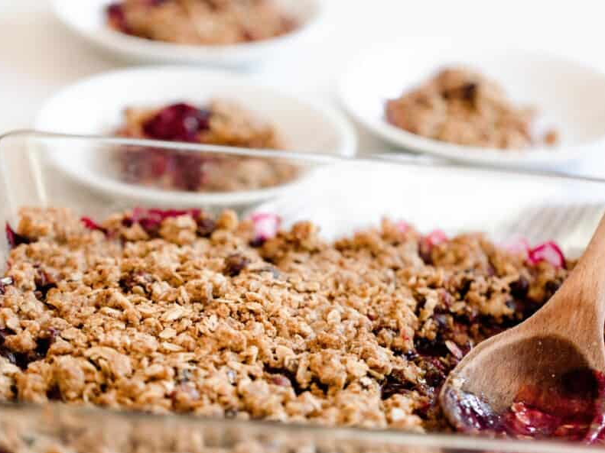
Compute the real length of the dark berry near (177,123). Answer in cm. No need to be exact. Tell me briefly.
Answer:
Tip to tip, the dark berry near (177,123) measures about 3 cm.
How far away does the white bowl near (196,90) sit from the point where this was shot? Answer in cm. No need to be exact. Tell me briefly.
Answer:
Seen from the camera, the white bowl near (196,90) lies at a depth of 67 cm.
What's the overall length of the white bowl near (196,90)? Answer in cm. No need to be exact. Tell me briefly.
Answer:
The true length of the white bowl near (196,90), not its pixel size, is 16 cm.
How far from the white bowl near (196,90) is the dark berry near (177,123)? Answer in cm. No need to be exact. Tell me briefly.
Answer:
The dark berry near (177,123) and the white bowl near (196,90) are 4 cm apart.
